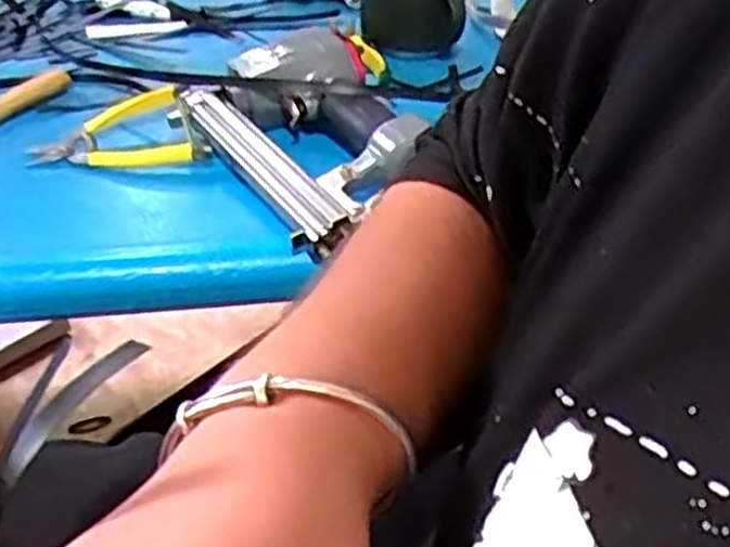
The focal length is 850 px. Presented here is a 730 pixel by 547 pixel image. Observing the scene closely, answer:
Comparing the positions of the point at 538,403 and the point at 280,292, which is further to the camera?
the point at 280,292

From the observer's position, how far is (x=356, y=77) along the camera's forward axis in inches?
27.79

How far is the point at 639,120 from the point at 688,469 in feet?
0.306

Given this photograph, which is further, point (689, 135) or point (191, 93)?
point (191, 93)

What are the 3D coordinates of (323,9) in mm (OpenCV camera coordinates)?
(-48, -303, 972)

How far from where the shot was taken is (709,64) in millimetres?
209

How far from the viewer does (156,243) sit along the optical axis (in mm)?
571

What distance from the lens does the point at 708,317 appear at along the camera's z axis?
0.179 m

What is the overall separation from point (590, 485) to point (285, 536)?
0.066 metres

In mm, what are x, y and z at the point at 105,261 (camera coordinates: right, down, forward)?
(-173, -8, 558)

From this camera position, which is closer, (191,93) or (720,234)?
(720,234)

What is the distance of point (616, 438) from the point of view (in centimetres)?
18.4

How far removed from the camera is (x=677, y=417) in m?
0.178

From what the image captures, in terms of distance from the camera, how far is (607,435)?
185mm

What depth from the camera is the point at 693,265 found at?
181mm

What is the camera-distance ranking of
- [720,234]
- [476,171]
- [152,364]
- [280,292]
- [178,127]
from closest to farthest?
[720,234]
[476,171]
[280,292]
[178,127]
[152,364]

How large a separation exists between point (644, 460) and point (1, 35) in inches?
35.32

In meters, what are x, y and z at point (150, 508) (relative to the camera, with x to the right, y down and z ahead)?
(-0.049, 0.053, 0.190)

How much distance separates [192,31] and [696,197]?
2.619ft

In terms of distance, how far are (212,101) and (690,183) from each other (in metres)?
0.555

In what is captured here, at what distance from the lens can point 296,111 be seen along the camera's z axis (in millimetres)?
684

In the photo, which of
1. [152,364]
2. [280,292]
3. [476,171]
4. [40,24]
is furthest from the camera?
[152,364]

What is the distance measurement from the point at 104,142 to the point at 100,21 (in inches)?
12.25
